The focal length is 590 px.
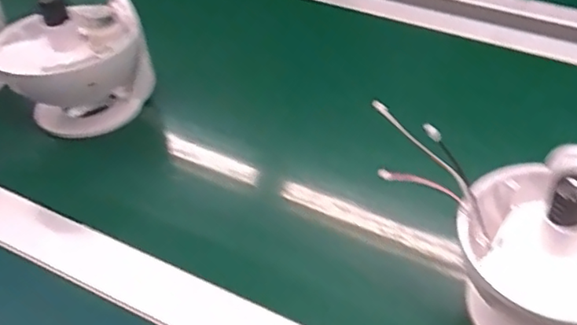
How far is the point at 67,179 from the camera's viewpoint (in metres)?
0.74

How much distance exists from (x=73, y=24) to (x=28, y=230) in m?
0.18

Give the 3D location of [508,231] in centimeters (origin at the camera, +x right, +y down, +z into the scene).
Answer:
(13.5, 4.3, 34.9)

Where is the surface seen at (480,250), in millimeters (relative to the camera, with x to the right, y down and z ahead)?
(115, 53, 342)

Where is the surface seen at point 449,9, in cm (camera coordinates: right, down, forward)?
(20.0, -19.0, 70.6)

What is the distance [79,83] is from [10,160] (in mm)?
225

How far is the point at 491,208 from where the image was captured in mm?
372

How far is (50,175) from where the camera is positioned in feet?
2.38

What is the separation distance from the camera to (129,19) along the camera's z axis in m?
0.55

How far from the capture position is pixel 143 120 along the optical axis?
0.71m

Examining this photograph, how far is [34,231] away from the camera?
1.658 ft

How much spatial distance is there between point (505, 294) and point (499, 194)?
84 mm

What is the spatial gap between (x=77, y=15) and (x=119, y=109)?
0.09 metres

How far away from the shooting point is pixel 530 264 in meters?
0.33

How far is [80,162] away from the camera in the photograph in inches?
28.40

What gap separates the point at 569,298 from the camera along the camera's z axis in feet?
1.03
